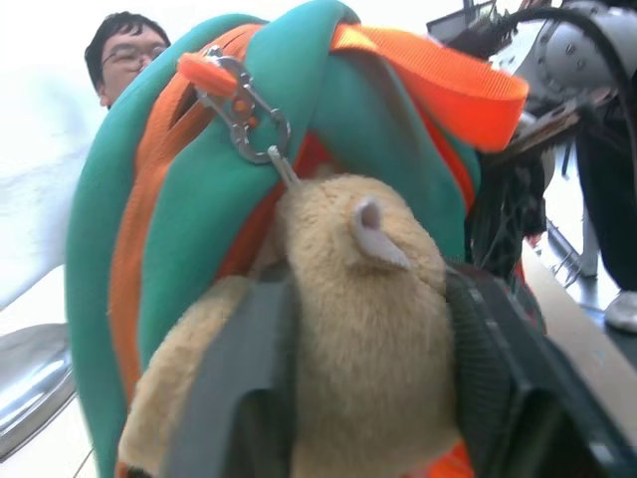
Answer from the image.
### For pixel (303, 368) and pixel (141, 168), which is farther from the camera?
Probably pixel (141, 168).

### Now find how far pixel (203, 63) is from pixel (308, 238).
The distance is about 49 millimeters.

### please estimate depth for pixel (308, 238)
I'd estimate 87 millimeters.

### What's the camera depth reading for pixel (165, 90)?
It's 104 millimeters away.

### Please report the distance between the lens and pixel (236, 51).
It's roughly 106 millimeters from the lens.

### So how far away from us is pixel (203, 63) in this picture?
Its depth is about 92 millimeters.

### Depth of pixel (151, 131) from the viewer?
Its depth is about 102 millimeters.

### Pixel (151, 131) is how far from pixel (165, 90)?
About 12 millimeters.

